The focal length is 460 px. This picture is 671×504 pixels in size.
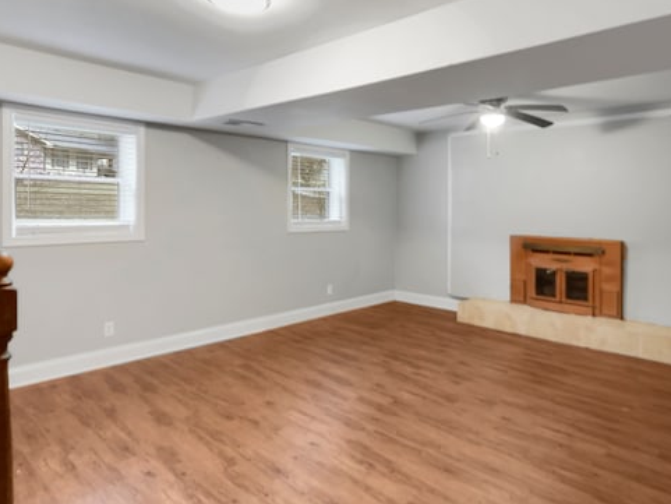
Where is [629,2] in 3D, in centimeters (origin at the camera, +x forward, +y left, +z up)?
(199, -124, 105)

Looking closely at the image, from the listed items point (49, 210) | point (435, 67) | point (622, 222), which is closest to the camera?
point (435, 67)

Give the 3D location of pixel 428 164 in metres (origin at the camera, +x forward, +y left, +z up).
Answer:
(6.62, -1.33, 1.25)

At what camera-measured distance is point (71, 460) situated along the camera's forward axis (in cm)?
256

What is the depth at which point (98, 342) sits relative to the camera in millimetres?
4075

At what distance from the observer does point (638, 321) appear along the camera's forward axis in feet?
15.8

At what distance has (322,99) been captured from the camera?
334 cm

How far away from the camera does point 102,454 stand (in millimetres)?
2628

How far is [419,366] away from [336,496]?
2.07m

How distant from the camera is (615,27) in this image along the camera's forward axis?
203 cm

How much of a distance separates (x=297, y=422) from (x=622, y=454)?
1.95m

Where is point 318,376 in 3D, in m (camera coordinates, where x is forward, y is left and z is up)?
(3.92, 0.14, -1.06)

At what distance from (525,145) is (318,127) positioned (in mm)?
2498

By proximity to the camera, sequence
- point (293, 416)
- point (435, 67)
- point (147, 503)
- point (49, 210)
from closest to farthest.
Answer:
point (147, 503) < point (435, 67) < point (293, 416) < point (49, 210)

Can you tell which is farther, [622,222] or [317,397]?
[622,222]

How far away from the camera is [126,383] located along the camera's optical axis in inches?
146

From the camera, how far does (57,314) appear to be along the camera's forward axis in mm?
3827

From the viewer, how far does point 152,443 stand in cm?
276

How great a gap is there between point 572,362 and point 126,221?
14.3 feet

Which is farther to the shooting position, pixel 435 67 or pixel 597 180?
pixel 597 180

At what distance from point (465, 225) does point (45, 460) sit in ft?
17.0

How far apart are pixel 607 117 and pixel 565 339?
2405 mm
